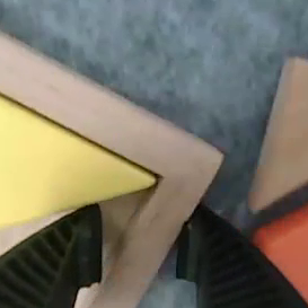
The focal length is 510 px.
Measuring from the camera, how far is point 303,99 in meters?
0.11

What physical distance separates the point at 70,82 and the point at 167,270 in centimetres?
5.4

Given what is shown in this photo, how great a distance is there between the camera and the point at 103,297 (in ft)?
0.40

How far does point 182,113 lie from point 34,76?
35 mm

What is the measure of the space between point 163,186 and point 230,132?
2.1 centimetres

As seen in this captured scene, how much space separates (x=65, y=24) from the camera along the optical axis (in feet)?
0.36

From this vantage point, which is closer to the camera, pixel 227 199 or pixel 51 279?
pixel 51 279

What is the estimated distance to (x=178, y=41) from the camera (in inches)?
4.52

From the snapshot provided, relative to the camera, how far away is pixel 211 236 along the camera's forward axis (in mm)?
112

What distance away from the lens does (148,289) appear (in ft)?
0.43

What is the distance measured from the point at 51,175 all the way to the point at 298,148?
0.06m

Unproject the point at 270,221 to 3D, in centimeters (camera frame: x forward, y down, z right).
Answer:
(12.8, 1.6, 2.8)

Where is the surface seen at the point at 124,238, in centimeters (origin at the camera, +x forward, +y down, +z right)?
(12.2, 2.0, -0.7)

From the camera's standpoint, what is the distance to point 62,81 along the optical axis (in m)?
0.11

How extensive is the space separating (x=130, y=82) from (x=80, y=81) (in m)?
0.01

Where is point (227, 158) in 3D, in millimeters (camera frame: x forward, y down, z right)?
(123, 1, 17)

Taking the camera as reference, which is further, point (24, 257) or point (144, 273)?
point (144, 273)

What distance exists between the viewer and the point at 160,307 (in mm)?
133

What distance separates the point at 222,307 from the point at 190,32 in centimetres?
5.8

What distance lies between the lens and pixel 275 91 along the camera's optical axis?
0.393ft
